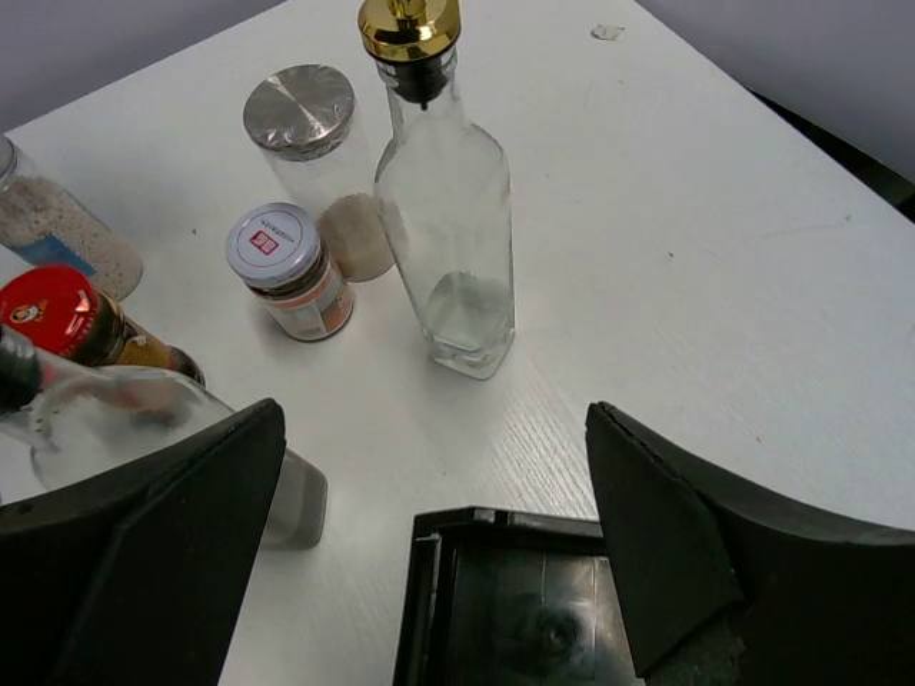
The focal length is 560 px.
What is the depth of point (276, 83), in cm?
34.3
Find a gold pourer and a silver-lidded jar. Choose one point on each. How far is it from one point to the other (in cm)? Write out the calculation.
Gold pourer: at (402, 32), depth ~ 18.2 cm
Silver-lidded jar: at (300, 117), depth ~ 32.7 cm
Offset in the image plane ~ 8.1 cm
Depth offset = 32.7 - 18.2 = 14.5 cm
Total distance = sqrt(offset in the image plane**2 + depth offset**2) = sqrt(8.1**2 + 14.5**2) = 16.6 cm
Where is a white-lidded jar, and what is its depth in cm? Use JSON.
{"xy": [275, 246], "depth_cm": 36.2}
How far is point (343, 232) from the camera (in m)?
0.401
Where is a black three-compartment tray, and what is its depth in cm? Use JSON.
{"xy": [509, 606], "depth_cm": 34.0}
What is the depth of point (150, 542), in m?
0.084
